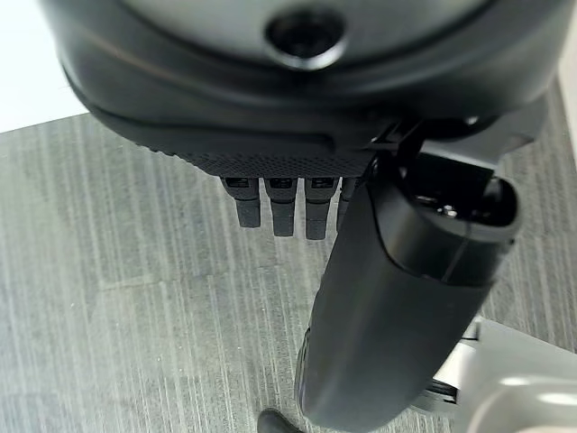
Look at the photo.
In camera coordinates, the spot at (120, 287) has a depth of 0.48 metres.
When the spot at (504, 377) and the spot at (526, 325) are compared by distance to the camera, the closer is the spot at (504, 377).
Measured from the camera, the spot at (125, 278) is 0.48 metres away.
